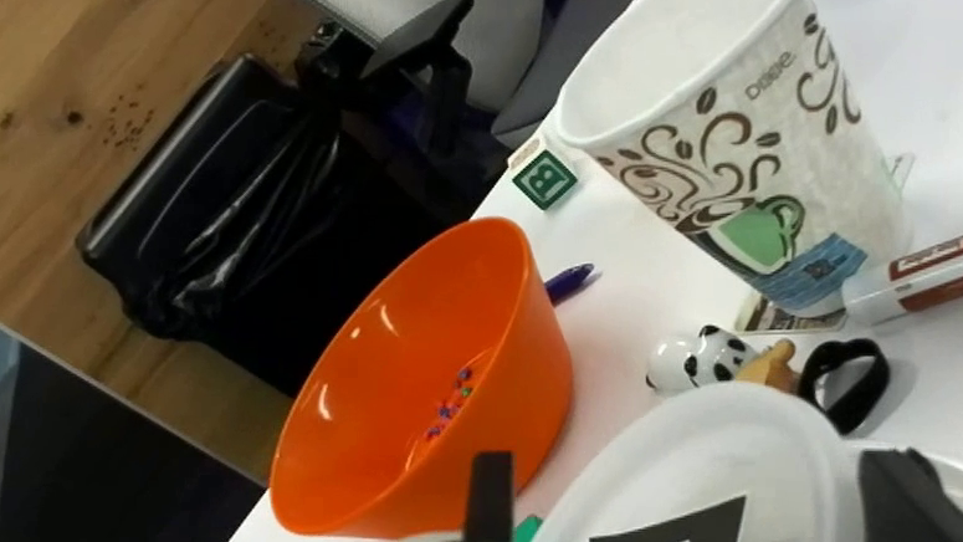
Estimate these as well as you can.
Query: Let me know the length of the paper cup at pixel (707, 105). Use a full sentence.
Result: At its longest, the paper cup at pixel (707, 105) measures roughly 0.121 meters.
